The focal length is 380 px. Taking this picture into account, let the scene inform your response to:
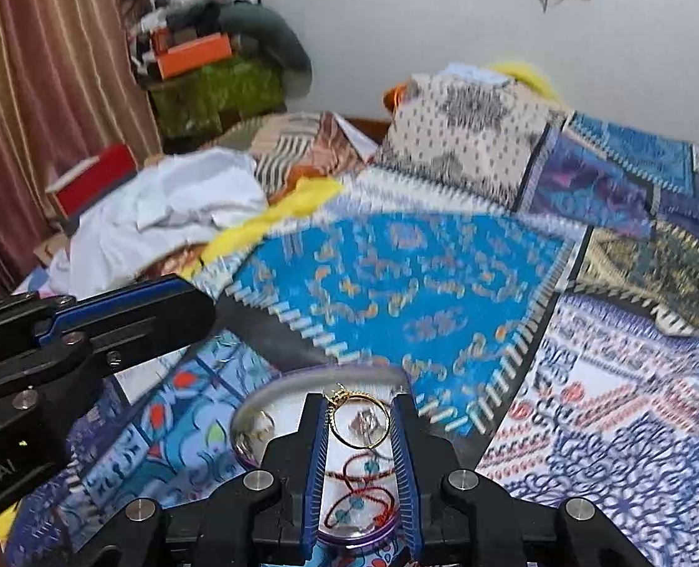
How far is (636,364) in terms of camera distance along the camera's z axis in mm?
205

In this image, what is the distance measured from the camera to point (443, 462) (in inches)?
3.28

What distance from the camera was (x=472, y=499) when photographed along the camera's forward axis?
0.067m

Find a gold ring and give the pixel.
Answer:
(362, 421)

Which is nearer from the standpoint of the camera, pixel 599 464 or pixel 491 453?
pixel 599 464

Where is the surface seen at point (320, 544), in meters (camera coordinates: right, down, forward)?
(-0.015, 0.131, 0.161)

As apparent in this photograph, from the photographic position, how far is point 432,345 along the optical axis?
0.250 metres

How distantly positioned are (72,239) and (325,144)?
0.647 metres

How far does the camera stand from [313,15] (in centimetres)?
132.5

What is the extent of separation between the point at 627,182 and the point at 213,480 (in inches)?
25.32

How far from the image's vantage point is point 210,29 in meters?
1.176

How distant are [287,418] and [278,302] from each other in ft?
0.310

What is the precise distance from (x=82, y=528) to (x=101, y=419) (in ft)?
0.318

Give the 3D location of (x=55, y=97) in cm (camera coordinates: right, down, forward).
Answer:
(-124.7, -82.7, 113.9)

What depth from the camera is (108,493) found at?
18.6 cm

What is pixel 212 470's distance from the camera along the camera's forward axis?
0.196 meters

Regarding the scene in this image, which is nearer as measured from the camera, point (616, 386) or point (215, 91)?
point (616, 386)

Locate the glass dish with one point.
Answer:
(266, 424)

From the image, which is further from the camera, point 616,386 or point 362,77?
point 362,77
